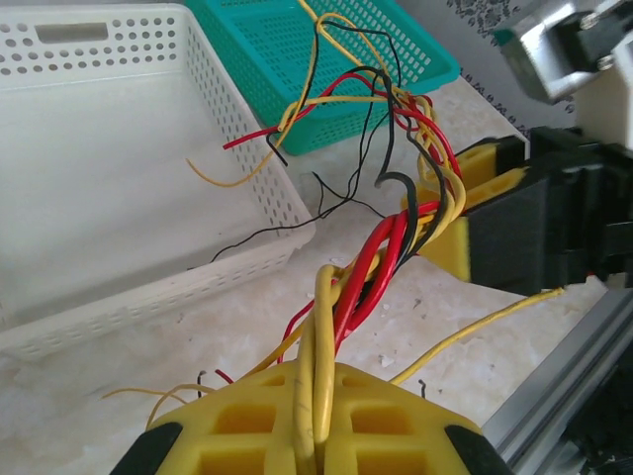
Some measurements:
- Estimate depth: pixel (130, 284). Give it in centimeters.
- 35.3 centimeters
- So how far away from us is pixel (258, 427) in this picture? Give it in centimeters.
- 7.2 centimeters
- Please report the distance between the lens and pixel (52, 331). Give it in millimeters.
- 250 millimeters
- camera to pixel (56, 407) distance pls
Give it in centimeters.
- 29.4 centimeters
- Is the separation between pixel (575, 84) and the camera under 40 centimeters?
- yes
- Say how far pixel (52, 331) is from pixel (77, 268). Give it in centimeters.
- 11.1 centimeters
